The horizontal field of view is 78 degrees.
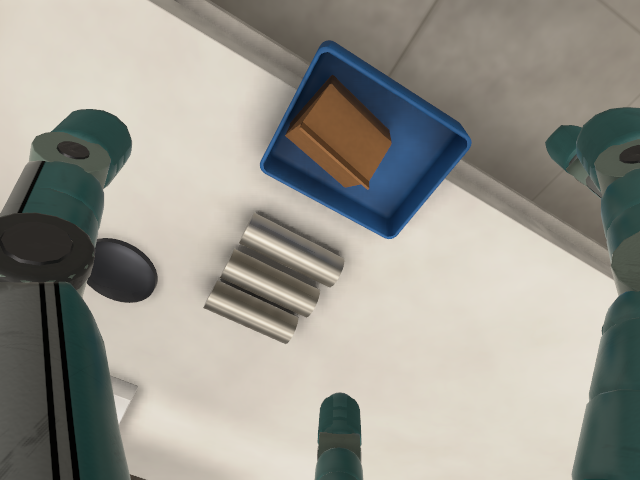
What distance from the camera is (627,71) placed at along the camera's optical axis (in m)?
1.028

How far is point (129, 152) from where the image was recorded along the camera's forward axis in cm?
11.6

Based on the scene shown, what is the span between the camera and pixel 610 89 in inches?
41.53

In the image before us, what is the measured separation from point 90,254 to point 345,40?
3.634 feet

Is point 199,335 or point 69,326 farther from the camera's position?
point 199,335

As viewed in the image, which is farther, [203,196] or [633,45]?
[633,45]

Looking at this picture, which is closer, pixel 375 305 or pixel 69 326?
pixel 69 326

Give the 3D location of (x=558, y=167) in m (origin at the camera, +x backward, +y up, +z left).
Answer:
(-1.184, 0.217, -0.714)

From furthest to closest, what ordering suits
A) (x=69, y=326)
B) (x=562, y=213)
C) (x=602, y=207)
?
(x=562, y=213), (x=602, y=207), (x=69, y=326)

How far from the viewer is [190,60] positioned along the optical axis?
37.8 cm

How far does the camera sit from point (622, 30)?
97.9 cm

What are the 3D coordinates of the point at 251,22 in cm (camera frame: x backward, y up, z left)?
(-103.5, 56.9, 17.9)

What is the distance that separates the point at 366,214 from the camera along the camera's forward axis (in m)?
0.430

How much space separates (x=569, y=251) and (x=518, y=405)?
29.3 centimetres

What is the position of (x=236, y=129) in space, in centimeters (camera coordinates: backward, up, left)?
(-41.2, 11.5, 8.7)

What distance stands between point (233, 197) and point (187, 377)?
14.14 inches

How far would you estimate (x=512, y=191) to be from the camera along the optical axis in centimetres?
48.0

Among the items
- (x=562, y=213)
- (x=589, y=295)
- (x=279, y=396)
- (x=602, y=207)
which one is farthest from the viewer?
(x=562, y=213)

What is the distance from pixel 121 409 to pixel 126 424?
108 millimetres

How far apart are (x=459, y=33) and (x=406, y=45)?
0.134 metres

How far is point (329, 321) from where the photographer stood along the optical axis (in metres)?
0.556

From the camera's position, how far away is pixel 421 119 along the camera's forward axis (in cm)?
38.7

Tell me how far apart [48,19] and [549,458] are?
37.22 inches
